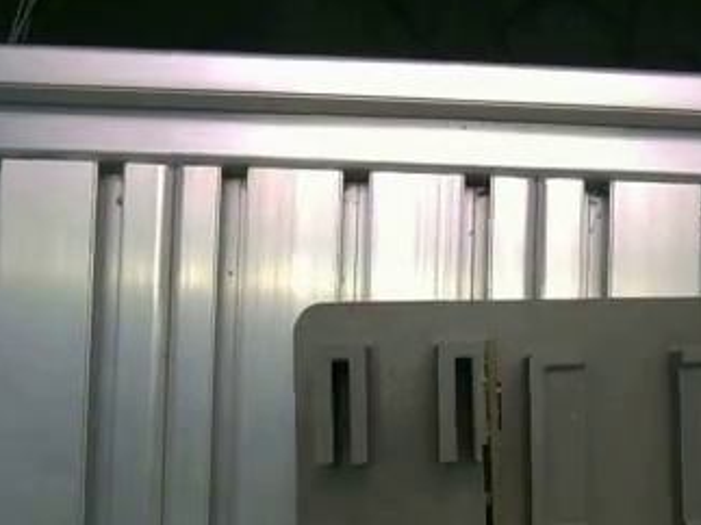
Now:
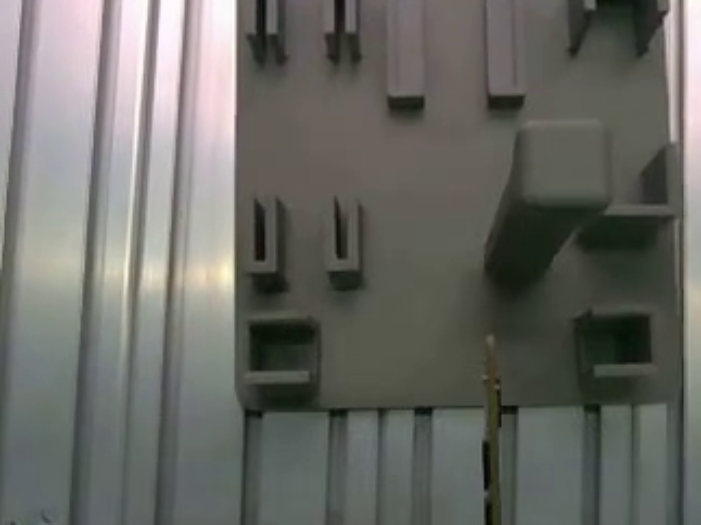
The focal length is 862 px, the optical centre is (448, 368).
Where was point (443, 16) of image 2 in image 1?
[613, 395]
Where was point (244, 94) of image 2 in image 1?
[310, 516]
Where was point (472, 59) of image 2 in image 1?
[653, 459]
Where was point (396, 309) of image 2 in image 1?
out of view
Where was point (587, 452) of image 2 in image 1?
out of view
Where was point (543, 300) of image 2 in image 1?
out of view
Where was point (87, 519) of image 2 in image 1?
out of view
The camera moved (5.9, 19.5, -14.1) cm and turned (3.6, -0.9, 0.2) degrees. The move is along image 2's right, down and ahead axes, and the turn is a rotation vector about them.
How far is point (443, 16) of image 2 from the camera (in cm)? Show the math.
In image 1: (613, 395)
Lens distortion: small
With the camera's turn undone = (613, 395) rotated by (-3.6, 0.9, -0.2) degrees = (628, 449)
Disparity in y = 449 - 16 = 433 px
Pixels from centre = 449 - 368 = 81 px
Depth = (focal length * move down - pixels from centre * move ahead) / disparity = (862 * 19.5 - 81 * (-14.1)) / 433 = (16809 - (-1142.1)) / 433 = 17951.1 / 433 = 41.5 cm
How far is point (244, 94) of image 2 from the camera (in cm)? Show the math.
In image 1: (310, 516)
Lens distortion: small
With the camera's turn undone = (310, 516) rotated by (-3.6, 0.9, -0.2) degrees = (323, 572)
Disparity in y = 572 - 94 = 478 px
Pixels from centre = 572 - 368 = 204 px
Depth = (focal length * move down - pixels from centre * move ahead) / disparity = (862 * 19.5 - 204 * (-14.1)) / 478 = (16809 - (-2876.4)) / 478 = 19685.4 / 478 = 41.2 cm
